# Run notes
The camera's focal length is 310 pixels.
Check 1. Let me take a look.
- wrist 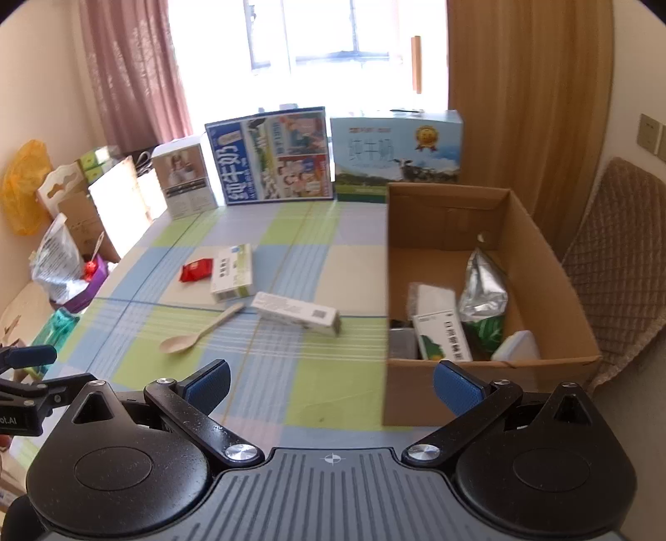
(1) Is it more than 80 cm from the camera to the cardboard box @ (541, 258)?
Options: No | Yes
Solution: No
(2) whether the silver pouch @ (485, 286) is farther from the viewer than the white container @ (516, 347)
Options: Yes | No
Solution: Yes
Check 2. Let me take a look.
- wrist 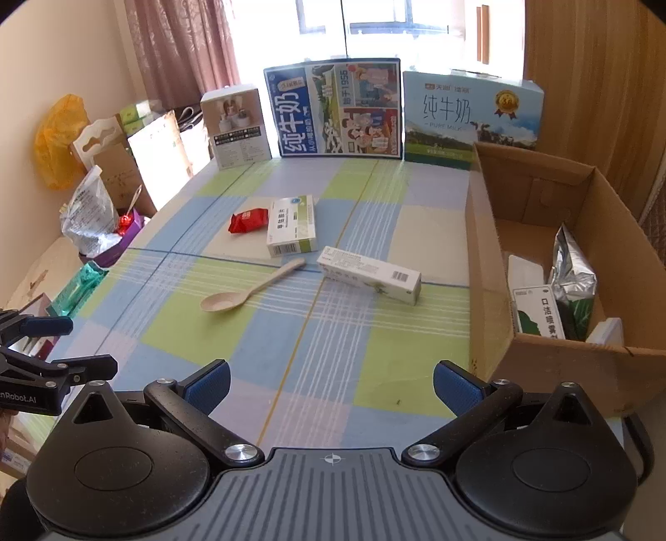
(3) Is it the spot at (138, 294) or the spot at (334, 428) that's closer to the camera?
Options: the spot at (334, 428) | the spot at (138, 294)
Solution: the spot at (334, 428)
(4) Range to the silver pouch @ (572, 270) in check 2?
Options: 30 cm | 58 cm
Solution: 30 cm
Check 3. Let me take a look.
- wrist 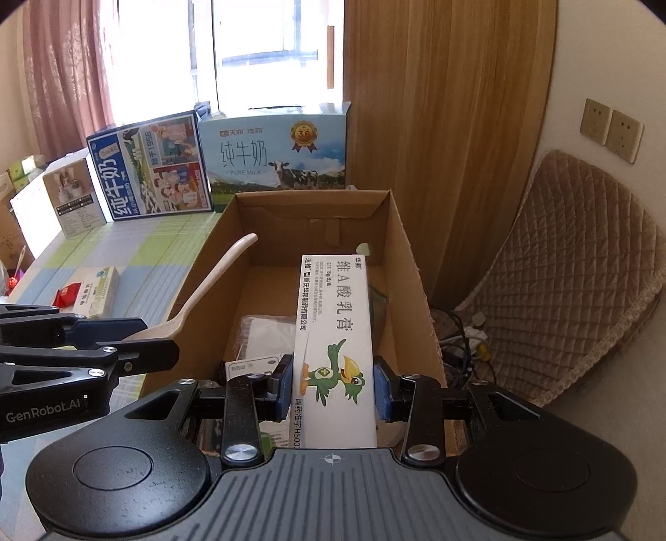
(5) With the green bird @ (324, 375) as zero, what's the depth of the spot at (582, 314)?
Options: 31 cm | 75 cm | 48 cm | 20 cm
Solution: 31 cm
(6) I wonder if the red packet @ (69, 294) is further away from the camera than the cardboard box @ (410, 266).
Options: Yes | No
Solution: Yes
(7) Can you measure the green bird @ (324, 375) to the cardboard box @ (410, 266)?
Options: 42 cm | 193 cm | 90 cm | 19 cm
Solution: 19 cm
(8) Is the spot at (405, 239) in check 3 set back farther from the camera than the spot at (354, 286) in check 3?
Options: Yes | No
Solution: Yes
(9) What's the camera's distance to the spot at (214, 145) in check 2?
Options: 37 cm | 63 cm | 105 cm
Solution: 63 cm
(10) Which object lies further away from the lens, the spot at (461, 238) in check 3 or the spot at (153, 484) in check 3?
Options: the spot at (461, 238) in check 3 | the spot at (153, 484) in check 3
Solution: the spot at (461, 238) in check 3
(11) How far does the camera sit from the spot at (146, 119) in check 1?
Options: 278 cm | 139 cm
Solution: 139 cm
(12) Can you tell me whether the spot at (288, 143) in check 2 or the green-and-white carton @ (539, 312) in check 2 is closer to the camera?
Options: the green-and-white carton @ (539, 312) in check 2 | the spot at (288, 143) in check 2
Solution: the green-and-white carton @ (539, 312) in check 2
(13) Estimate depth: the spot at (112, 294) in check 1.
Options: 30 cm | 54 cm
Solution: 54 cm
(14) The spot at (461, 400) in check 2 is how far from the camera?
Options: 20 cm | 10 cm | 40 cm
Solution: 10 cm
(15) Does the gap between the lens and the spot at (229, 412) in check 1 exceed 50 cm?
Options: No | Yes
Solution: No
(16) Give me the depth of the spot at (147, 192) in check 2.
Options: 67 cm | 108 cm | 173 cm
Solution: 108 cm
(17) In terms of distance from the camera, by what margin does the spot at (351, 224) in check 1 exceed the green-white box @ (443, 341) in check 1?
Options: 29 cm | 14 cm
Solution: 29 cm
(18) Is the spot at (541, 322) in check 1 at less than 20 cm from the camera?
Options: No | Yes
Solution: No
